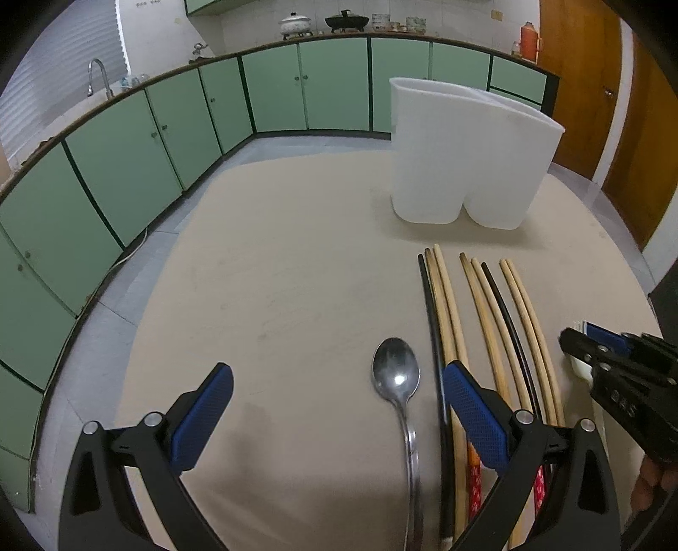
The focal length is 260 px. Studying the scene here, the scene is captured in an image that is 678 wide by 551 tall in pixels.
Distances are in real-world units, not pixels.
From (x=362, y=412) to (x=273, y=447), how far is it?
0.06 meters

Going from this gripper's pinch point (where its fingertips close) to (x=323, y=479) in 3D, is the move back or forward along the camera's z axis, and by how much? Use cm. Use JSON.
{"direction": "back", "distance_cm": 1.9}

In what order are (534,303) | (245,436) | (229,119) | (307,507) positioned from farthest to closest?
(229,119) > (534,303) > (245,436) > (307,507)

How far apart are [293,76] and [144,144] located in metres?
1.07

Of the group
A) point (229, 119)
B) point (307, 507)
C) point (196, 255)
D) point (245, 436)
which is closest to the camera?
point (307, 507)

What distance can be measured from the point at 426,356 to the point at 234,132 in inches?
77.55

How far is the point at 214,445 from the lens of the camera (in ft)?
0.40

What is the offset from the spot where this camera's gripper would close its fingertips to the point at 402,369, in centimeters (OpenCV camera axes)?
(3.7, 1.2, 1.1)

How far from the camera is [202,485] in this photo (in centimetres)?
10.6

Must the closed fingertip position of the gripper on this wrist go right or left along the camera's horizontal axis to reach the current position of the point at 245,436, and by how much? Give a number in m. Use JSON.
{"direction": "left", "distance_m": 0.055}

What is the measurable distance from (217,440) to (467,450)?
14.6cm

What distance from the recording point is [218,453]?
0.12 metres

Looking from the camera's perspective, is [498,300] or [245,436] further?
[498,300]

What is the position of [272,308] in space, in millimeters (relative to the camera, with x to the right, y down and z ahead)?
(-47, 14, 180)

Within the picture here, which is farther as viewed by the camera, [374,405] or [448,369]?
[374,405]

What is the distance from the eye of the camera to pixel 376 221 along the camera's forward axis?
229 mm

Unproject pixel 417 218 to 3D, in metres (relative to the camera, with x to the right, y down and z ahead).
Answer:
(0.071, -0.064, 0.223)

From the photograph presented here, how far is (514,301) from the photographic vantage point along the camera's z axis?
0.560ft

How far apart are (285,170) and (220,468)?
32.0 cm

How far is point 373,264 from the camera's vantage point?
200mm

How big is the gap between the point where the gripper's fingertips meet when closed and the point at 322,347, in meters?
0.03

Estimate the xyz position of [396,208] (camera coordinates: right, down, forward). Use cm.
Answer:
(5.4, -7.5, 23.1)

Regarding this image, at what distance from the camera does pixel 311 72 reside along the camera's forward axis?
1262 mm

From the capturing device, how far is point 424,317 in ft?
0.55

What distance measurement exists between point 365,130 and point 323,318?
177.3 centimetres

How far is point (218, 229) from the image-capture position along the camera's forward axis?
24.2 cm
